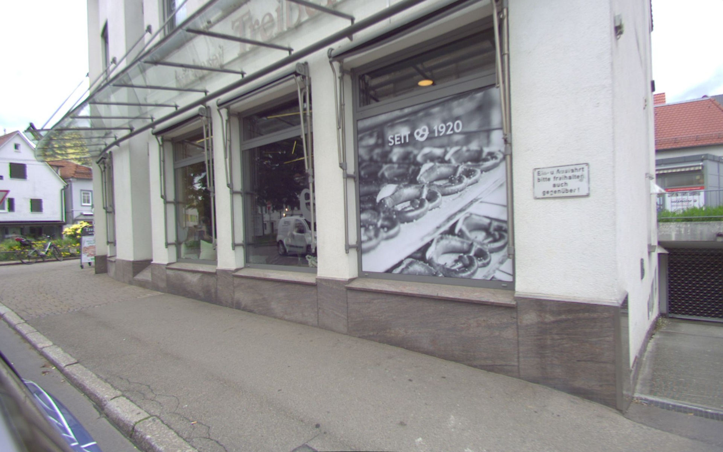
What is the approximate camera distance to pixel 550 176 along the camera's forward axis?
9.69 ft

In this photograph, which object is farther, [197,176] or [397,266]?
[197,176]

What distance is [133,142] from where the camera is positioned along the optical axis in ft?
28.1

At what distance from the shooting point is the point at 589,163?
2747 millimetres

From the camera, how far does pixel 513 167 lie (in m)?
3.25

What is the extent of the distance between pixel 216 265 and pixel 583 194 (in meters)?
5.23

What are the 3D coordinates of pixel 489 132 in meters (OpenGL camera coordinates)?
(1.21, 0.81, -3.39)

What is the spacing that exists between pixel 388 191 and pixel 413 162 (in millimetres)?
419

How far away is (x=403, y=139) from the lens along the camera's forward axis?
3.97 meters

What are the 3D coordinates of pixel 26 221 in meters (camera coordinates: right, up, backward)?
(-28.25, 0.25, -32.22)

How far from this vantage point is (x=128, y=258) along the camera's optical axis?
8582 mm

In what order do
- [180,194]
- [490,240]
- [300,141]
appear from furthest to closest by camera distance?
[180,194] → [300,141] → [490,240]

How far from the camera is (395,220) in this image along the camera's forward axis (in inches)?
159

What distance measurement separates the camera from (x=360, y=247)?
14.3 ft

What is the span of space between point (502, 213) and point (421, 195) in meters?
0.83

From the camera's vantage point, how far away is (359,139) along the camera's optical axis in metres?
4.37

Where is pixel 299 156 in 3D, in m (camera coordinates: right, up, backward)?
(-0.66, 0.78, -4.40)

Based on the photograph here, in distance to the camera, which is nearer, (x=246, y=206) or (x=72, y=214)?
(x=246, y=206)

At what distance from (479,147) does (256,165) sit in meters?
3.87

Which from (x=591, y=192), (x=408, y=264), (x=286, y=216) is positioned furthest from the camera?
(x=286, y=216)

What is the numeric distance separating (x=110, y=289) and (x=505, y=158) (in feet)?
27.5

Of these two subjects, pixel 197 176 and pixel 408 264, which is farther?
pixel 197 176

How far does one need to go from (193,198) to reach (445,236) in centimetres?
596
